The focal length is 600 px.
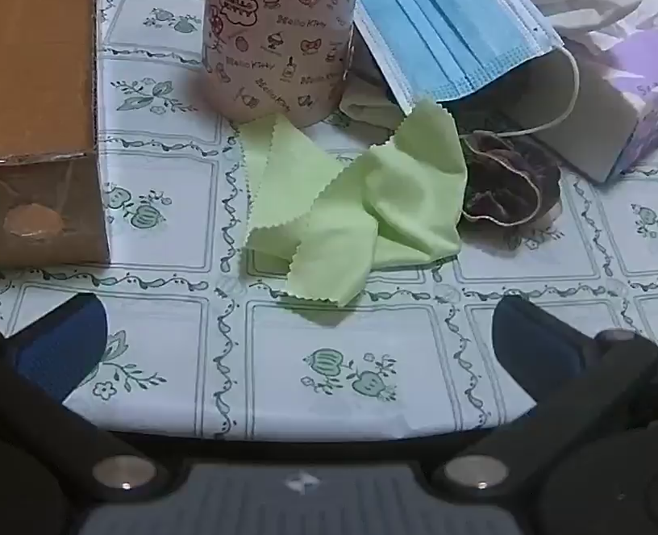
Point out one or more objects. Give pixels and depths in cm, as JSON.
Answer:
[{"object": "purple scrunchie", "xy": [511, 184], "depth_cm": 28.7}, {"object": "crumpled green cloth", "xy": [358, 200], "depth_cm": 28.1}, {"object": "purple tissue pack", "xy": [640, 95], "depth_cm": 29.7}]

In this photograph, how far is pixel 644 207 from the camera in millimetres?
336

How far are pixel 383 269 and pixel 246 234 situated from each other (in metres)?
0.066

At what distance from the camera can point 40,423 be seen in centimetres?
7.2

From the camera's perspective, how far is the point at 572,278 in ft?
0.979

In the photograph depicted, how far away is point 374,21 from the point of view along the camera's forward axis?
324 millimetres

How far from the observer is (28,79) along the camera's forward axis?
314 millimetres

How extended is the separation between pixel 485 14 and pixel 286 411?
0.225 m

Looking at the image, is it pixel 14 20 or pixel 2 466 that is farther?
pixel 14 20

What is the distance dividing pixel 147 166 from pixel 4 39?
15.6cm

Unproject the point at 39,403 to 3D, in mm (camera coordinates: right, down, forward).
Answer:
(-40, 21, 76)

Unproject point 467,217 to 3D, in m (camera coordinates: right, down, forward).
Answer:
(0.069, -0.024, 0.295)

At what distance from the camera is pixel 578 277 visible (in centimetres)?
29.9

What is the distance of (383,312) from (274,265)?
0.054 metres

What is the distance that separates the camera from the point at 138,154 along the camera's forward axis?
11.84 inches

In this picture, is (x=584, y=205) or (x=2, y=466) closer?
(x=2, y=466)

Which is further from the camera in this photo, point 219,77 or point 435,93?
point 219,77

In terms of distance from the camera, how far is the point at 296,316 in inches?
10.27
